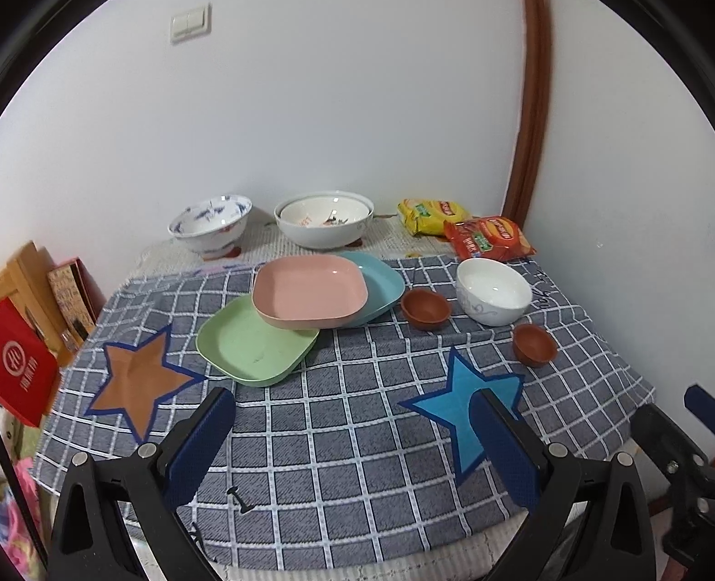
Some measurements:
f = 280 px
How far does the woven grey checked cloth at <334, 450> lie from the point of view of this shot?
9.5 inches
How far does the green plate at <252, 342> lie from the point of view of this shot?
13.3 inches
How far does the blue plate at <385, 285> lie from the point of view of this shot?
17.2 inches
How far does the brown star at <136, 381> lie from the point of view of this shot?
10.6 inches
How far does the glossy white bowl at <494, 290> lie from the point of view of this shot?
16.3 inches
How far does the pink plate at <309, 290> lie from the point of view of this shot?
15.1 inches
